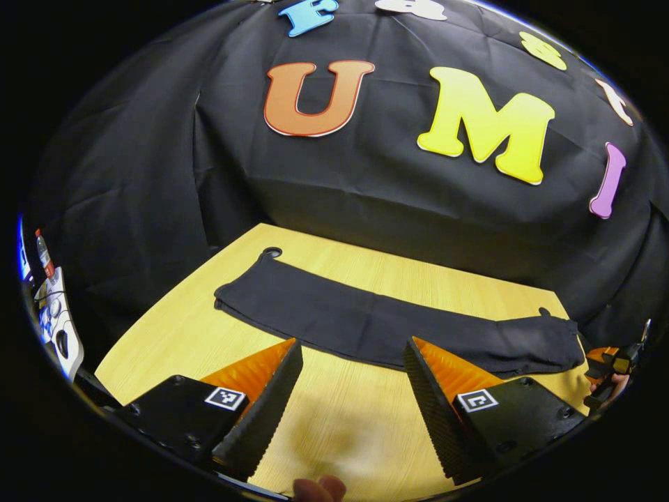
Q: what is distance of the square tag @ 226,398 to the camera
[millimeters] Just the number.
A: 63
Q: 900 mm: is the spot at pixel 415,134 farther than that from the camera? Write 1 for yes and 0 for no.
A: 0
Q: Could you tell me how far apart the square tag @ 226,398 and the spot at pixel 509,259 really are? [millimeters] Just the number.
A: 683
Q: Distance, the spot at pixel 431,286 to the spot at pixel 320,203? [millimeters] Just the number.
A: 381
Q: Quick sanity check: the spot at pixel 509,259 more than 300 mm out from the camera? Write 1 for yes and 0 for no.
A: 1
